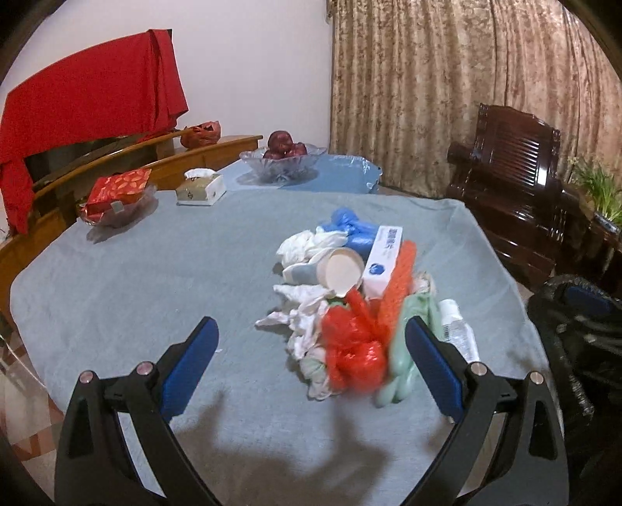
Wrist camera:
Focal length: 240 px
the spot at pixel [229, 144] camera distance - 1.274 meters
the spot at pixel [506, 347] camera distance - 0.191 meters
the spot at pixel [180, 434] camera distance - 0.139 meters
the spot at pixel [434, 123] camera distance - 1.682 meters
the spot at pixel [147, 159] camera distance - 0.997 meters
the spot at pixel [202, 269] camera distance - 0.340 meters
